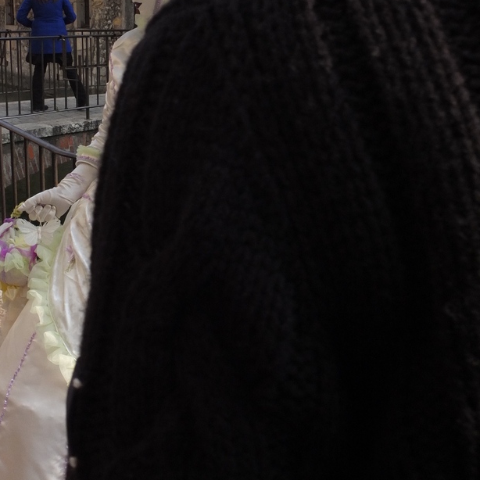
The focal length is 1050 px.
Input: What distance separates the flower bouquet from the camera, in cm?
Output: about 248 cm
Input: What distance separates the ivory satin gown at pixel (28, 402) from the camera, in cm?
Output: about 225 cm
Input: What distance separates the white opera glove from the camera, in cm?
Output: about 245 cm
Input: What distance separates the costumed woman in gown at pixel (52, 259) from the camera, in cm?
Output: about 245 cm
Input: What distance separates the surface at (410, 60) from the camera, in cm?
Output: about 113 cm
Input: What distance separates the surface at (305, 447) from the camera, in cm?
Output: about 114 cm
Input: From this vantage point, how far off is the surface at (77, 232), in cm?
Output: about 239 cm
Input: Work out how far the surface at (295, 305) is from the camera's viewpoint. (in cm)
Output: about 113 cm
